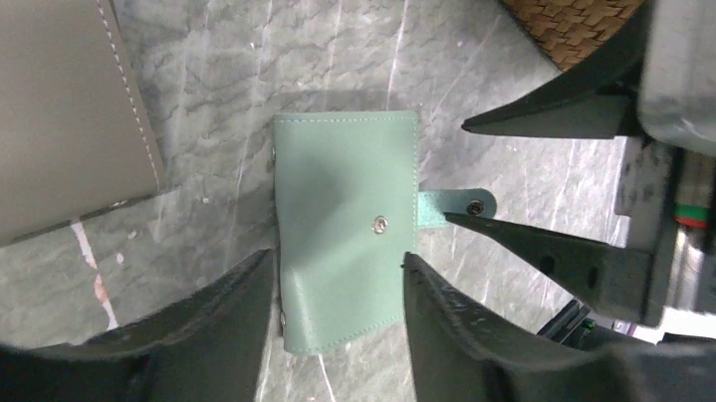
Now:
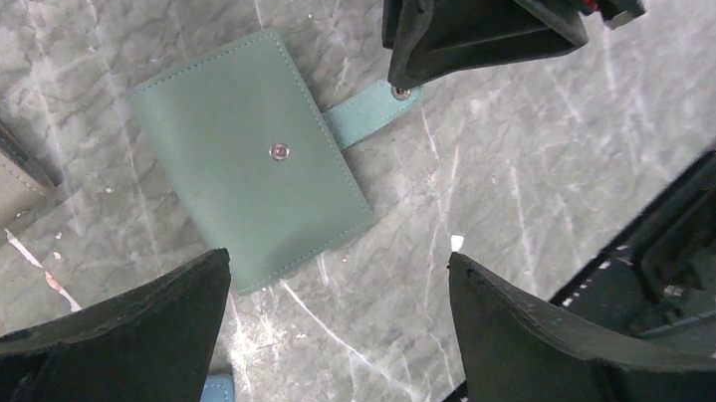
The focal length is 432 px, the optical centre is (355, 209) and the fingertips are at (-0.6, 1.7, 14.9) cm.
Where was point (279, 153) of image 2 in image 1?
[378, 226]
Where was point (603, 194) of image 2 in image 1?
[523, 316]
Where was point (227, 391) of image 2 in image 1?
out of view
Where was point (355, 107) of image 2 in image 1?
[432, 202]
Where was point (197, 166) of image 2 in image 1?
[316, 215]
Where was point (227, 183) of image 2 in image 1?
[334, 240]
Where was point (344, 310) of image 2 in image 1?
[350, 379]
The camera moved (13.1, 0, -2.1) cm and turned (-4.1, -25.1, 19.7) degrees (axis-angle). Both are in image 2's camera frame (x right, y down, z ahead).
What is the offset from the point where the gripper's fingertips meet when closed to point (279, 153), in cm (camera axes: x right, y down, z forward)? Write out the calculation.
In image 1: (378, 226)
Lens distortion: small
Without the rotation = (378, 226) rotated by (4.1, 25.1, -19.7) degrees = (582, 150)
Shift in x = 582 − 279 = 303 px
Pixels from centre = 582 − 355 = 227 px
Depth = (focal length × move right − pixels from centre × move ahead) / shift = (432 × 13.1 − 227 × (-2.1)) / 303 = (5659.2 − (-476.7)) / 303 = 6135.9 / 303 = 20.3 cm
Right of the camera = (x − centre x) × depth / focal length = (279 − 355) × 20.3 / 432 = -3.6 cm
Down from the camera = (y − centre y) × depth / focal length = (153 − 209) × 20.3 / 432 = -2.6 cm
Offset = (right, down, depth) − fingertips = (-3.6, -2.6, 20.3) − (-0.6, 1.7, 14.9) = (-3.0, -4.3, 5.4) cm
Is that point where the fingertips would close? no
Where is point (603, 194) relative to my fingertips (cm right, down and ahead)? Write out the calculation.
In image 1: (523, 316)
Lens distortion: small
Without the rotation = (523, 316) rotated by (4.1, 25.1, -19.7) degrees = (835, 192)
Shift in x = 835 − 603 = 232 px
Pixels from centre = 835 − 355 = 480 px
Depth = (focal length × move right − pixels from centre × move ahead) / shift = (432 × 13.1 − 480 × (-2.1)) / 232 = (5659.2 − (-1008)) / 232 = 6667.2 / 232 = 28.7 cm
Right of the camera ≈ 16.7 cm
Down from the camera ≈ -1.0 cm
Offset = (right, down, depth) − fingertips = (16.7, -1.0, 28.7) − (-0.6, 1.7, 14.9) = (17.3, -2.7, 13.8) cm
Is that point where the fingertips would close? no
